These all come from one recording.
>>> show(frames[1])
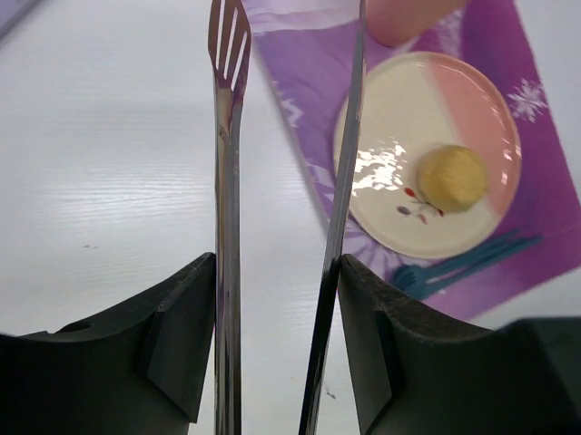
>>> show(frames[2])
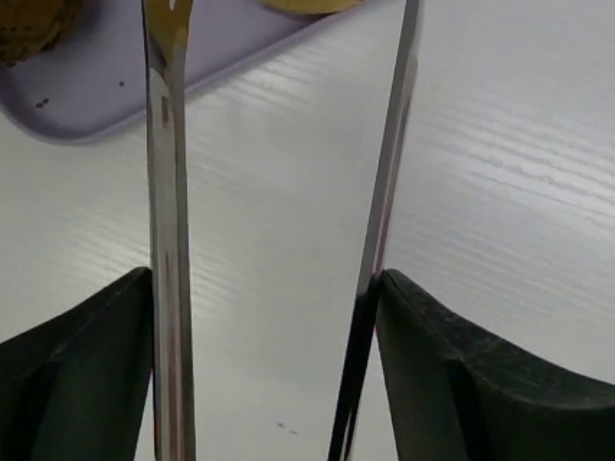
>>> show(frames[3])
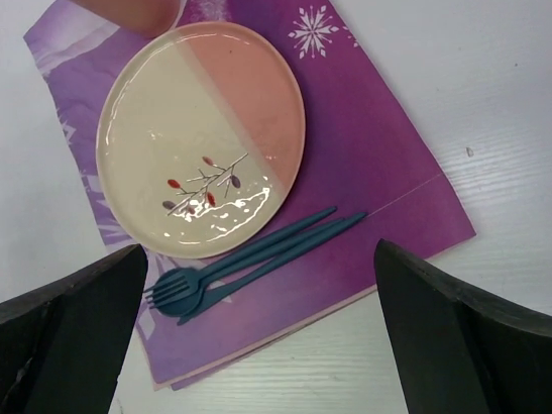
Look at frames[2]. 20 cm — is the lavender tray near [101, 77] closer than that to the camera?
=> No.
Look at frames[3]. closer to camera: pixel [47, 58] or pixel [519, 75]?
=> pixel [519, 75]
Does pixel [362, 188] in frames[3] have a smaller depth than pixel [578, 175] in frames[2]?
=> No.
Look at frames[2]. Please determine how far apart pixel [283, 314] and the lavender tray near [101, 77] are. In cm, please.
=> 13.5
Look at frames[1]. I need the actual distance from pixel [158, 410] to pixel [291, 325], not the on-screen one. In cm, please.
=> 27.0
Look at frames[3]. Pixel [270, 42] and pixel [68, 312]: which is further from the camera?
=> pixel [270, 42]
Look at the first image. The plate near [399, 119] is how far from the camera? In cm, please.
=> 35.6
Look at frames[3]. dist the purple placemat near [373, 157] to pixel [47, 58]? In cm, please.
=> 36.9
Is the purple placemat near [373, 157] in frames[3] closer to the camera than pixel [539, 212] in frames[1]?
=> Yes.
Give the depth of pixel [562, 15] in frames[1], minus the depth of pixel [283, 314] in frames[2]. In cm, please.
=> 13.6
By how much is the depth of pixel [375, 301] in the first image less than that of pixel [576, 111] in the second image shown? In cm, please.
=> 15.3
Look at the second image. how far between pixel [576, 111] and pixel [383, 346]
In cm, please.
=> 16.2
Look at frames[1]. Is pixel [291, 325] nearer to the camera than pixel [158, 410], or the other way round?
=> pixel [158, 410]
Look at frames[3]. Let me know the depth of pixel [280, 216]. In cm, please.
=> 32.1
